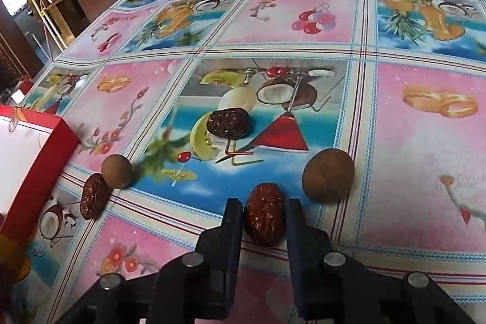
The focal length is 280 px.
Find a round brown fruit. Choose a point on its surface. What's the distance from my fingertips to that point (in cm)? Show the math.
Where the fingertips would meet: at (265, 211), depth ≈ 12.9 cm
Round brown fruit: at (328, 175), depth ≈ 11.8 cm
Ahead = object depth - fingertip depth = 11.8 - 12.9 = -1.1 cm
Right of the fingertips ≈ 2.8 cm
Down from the fingertips ≈ -1.9 cm
Straight-line distance = sqrt(ahead^2 + right^2 + down^2) = sqrt((-1.1)^2 + 2.8^2 + (-1.9)^2) = 3.6 cm
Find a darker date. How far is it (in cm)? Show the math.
Pixel: (228, 123)
Opposite edges: (206, 125), (251, 122)
Apparent span = sqrt((251 - 206)^2 + (125 - 122)^2) = 45 px
True span ≈ 2.8 cm
Distance from the camera = focal length * true span / apparent span = 280 * 2.8 / 45 = 17.4 cm
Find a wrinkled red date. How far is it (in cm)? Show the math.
Pixel: (264, 212)
Opposite edges: (264, 182), (265, 247)
Apparent span = sqrt((265 - 264)^2 + (247 - 182)^2) = 65 px
True span ≈ 3.0 cm
Distance from the camera = focal length * true span / apparent span = 280 * 3.0 / 65 = 12.9 cm
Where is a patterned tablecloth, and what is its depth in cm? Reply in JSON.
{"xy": [445, 146], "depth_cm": 13.1}
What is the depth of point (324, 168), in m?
0.119
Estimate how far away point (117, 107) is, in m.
0.225
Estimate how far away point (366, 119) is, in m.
0.155
